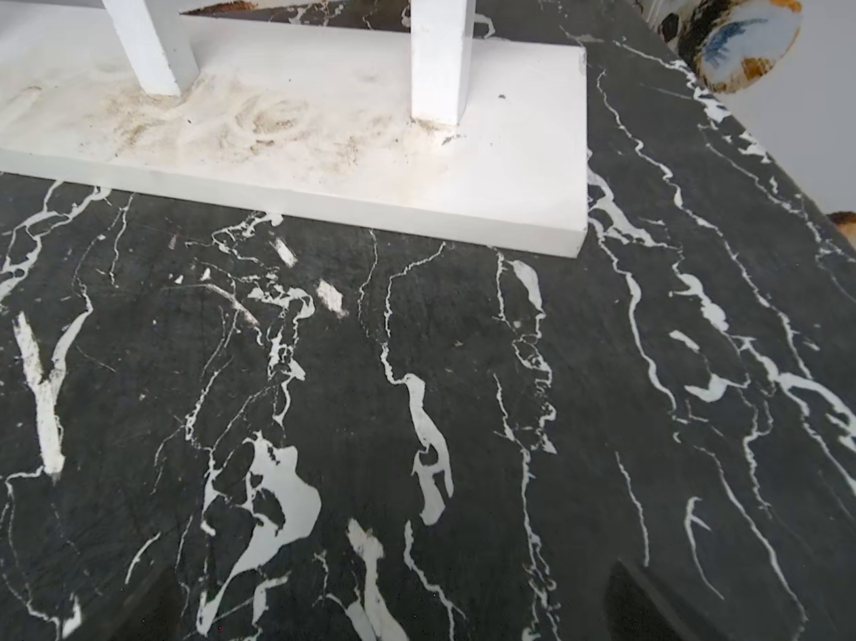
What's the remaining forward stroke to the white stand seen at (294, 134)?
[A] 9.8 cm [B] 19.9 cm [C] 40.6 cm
[B] 19.9 cm

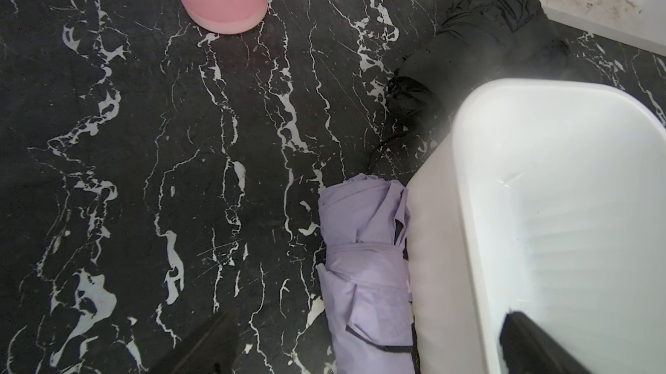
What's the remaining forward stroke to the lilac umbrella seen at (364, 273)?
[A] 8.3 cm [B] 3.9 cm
[A] 8.3 cm

